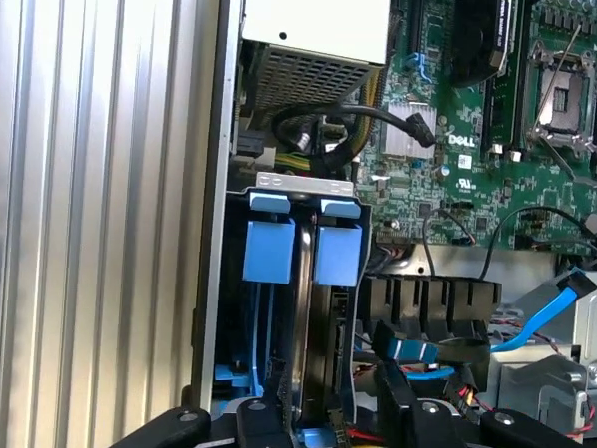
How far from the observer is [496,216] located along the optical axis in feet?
1.173

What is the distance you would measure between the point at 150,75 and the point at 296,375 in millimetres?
254

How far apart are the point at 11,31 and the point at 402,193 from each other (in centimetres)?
32.3

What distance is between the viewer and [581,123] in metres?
0.375

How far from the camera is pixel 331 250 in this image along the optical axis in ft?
0.585

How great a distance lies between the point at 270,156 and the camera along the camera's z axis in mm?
225

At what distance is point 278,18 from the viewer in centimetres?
15.9

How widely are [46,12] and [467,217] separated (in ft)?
1.234

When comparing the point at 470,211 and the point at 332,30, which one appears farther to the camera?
the point at 470,211

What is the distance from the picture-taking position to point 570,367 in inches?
8.48

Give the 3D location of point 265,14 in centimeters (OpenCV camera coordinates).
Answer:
(-1.3, -8.4, 15.8)

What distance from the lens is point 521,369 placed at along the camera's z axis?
9.82 inches

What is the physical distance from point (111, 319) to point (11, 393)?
0.284 ft

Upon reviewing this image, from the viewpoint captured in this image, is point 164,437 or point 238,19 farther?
point 238,19

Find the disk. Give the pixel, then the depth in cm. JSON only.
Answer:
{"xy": [305, 319], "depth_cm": 18.3}

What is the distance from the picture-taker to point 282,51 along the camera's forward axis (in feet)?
0.534

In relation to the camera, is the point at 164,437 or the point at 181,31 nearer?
the point at 164,437

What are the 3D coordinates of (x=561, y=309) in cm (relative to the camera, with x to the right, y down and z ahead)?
(15.7, 5.1, 23.2)
